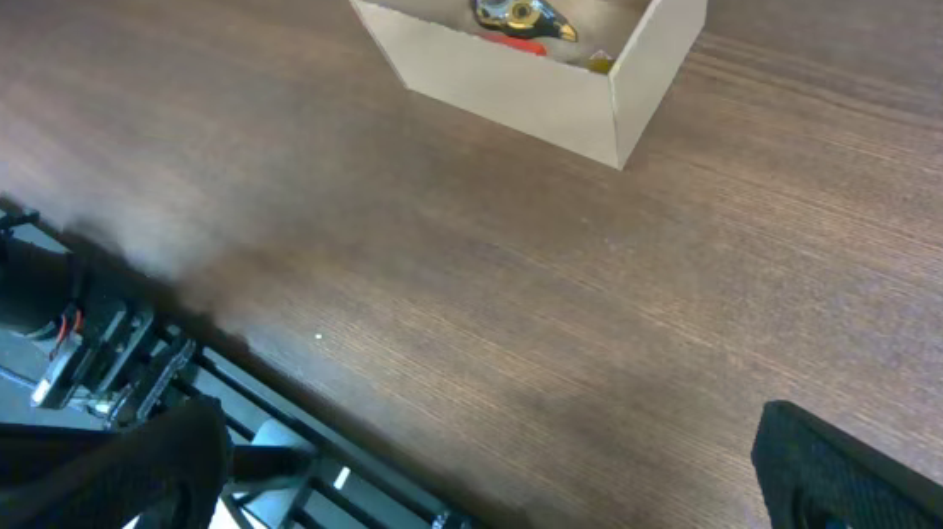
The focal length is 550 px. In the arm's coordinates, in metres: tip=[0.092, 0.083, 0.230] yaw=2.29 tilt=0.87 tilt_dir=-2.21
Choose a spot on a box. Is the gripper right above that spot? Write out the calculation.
Box: pixel (516, 79)
Going straight down, the gripper lands at: (602, 450)
Offset right in the picture ≈ -0.030 m
Offset up in the picture ≈ 0.208 m
Picture right, in the arm's axes = (cos(yaw), sin(yaw)) = (cos(2.29), sin(2.29)) = (-0.659, 0.752)
Picture up, in the arm's axes = (-sin(yaw), cos(yaw)) = (-0.752, -0.659)
Move = offset right × picture right + offset up × picture up = -0.030 × (-0.659, 0.752) + 0.208 × (-0.752, -0.659) = (-0.137, -0.160) m
Target = tip + move = (0.092, 0.083) + (-0.137, -0.160) = (-0.045, -0.077) m
Length of the move = √((-0.137)² + (-0.160)²) = 0.211 m
Lined up (within 0.02 m)? 0.211 ≥ 0.02, so no
